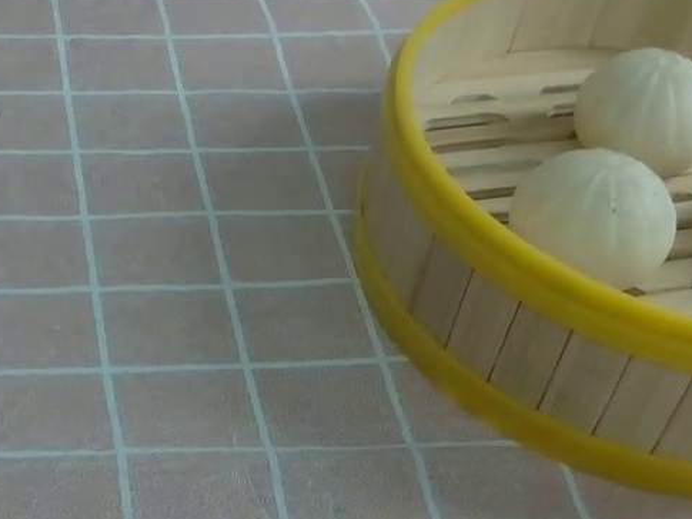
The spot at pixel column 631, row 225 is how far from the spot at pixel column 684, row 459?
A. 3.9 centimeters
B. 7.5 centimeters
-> B. 7.5 centimeters
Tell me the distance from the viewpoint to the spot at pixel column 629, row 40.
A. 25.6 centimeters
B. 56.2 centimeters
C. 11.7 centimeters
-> B. 56.2 centimeters
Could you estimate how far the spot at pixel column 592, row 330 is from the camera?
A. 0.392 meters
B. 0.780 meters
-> A. 0.392 meters
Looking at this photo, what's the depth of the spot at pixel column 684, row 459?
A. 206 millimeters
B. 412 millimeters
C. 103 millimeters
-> B. 412 millimeters
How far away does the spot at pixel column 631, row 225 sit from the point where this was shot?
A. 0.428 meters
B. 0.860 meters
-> A. 0.428 meters
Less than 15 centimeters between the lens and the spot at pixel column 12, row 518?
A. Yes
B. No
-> B. No
